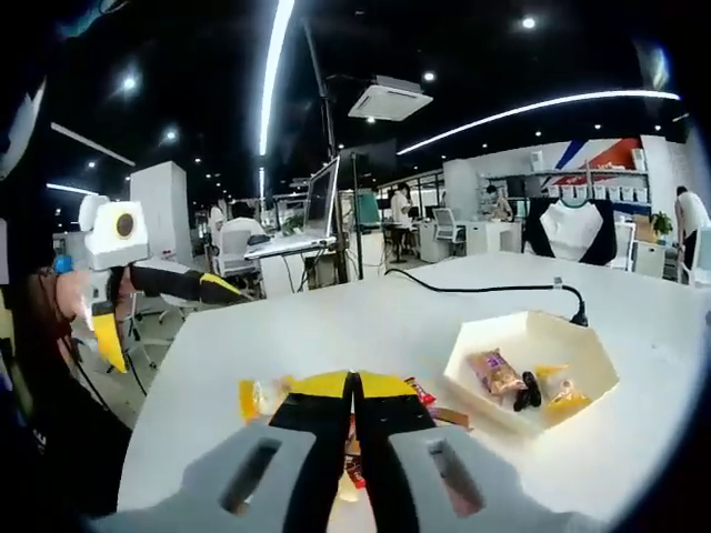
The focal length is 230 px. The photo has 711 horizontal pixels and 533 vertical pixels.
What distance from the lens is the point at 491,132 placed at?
12.104 ft

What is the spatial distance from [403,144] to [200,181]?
191.43 inches

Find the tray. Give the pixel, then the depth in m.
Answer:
(533,353), 0.210 m

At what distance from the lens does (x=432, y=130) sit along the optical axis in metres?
3.850

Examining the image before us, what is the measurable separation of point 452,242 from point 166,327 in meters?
4.166

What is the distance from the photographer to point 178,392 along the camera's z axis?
0.195m

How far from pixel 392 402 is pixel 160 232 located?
466.5cm

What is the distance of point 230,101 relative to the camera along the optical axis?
91.57 inches

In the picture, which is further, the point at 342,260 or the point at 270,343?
the point at 342,260

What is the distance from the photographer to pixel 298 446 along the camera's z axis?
1.91 inches

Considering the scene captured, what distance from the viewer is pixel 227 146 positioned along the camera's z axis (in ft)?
11.972

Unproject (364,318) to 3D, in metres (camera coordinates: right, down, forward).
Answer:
(0.022, 0.094, 0.405)

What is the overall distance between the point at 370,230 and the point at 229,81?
2552 millimetres

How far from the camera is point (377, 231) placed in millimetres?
2047

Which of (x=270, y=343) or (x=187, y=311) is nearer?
(x=270, y=343)

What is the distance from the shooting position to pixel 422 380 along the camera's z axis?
0.223 meters

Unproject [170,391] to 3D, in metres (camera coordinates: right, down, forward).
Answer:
(-0.229, 0.159, 0.194)

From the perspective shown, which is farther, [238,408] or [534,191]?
[534,191]
